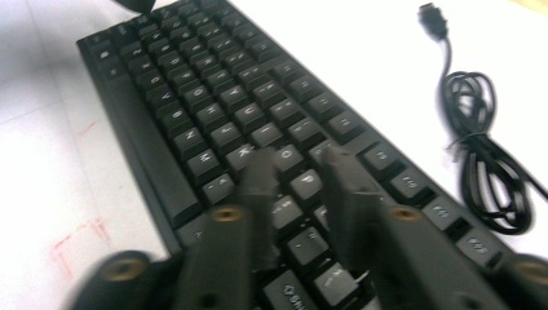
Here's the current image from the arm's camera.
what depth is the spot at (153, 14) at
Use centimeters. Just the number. 23
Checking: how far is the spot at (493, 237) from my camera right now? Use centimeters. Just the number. 12
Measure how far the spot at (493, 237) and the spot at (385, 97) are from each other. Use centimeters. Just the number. 11
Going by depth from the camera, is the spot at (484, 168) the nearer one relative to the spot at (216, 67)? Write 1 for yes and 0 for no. 1
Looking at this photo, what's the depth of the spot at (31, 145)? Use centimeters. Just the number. 18
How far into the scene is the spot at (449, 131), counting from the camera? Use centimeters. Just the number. 19
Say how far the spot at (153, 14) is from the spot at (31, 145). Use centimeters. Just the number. 14
